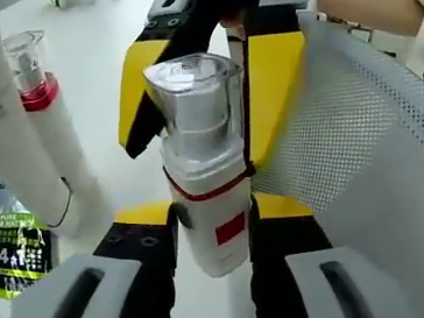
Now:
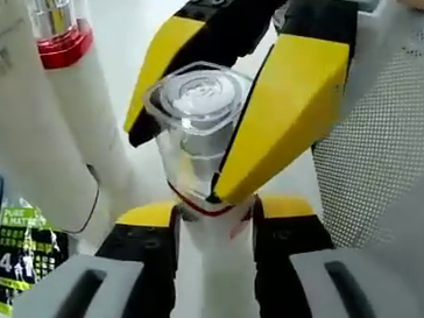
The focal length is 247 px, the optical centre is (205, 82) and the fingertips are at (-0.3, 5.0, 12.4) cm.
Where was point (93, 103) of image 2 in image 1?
[62, 132]
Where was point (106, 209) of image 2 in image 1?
[76, 209]
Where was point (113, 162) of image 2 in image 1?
[80, 173]
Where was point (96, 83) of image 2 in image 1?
[62, 118]
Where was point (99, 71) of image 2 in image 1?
[65, 109]
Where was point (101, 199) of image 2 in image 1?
[73, 203]
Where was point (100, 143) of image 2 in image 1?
[70, 161]
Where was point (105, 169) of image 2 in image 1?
[74, 179]
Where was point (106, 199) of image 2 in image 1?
[76, 202]
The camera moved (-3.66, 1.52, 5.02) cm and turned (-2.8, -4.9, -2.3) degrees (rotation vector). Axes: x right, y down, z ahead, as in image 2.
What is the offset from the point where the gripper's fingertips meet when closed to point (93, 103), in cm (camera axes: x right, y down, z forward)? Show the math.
Match in image 1: (62, 132)
Lens distortion: too large to triangulate
Depth by eye ≈ 13.0 cm
Right of the camera ≈ -6.4 cm
Down from the camera ≈ 1.1 cm
From the fingertips = (right, down, depth) − fingertips = (-6.4, 1.1, 13.0) − (-0.3, 5.0, 12.4) = (-6.1, -3.9, 0.6) cm
Between the fingers? no
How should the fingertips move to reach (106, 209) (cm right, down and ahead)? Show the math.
Match in image 1: (76, 209)
Lens distortion: too large to triangulate
Depth by eye ≈ 15.6 cm
Right of the camera ≈ -7.4 cm
Down from the camera ≈ 9.4 cm
From the fingertips = (right, down, depth) − fingertips = (-7.4, 9.4, 15.6) − (-0.3, 5.0, 12.4) = (-7.1, 4.4, 3.2) cm
Between the fingers? no
